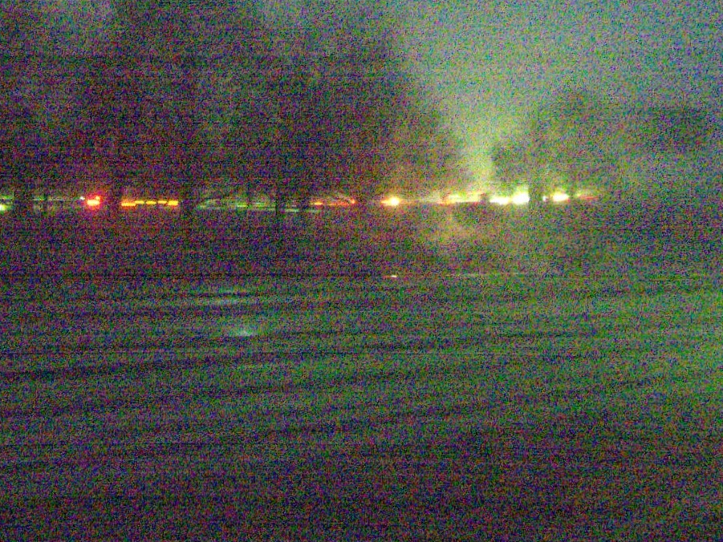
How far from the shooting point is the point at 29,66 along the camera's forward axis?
852 inches

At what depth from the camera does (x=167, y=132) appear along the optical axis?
117 feet

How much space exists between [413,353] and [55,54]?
22353 mm

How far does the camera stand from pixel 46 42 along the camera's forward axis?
22.7 meters

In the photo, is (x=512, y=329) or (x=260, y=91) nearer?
(x=512, y=329)

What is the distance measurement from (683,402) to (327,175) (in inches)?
992

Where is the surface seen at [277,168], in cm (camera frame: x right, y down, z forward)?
(-339, -395, 3156)

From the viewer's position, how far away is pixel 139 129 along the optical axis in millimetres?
27567

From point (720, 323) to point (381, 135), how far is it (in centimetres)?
2887

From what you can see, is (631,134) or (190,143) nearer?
(190,143)

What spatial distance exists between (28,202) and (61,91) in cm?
3144

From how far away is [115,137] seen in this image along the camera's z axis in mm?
23698

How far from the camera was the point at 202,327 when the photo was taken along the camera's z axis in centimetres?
300

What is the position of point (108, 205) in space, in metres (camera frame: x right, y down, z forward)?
(-16.37, -4.03, 49.33)

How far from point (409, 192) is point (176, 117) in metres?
11.5

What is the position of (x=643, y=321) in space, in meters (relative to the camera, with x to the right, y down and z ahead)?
(1.62, 0.27, 5.07)

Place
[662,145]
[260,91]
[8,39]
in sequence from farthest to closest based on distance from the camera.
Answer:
1. [662,145]
2. [260,91]
3. [8,39]

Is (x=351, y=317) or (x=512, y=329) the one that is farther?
(x=512, y=329)

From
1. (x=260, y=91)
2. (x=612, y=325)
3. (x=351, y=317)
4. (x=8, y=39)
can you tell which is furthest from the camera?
(x=260, y=91)

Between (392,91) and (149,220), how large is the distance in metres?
33.1

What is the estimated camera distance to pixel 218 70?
35850mm

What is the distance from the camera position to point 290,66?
31.5 meters

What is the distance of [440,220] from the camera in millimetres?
75171
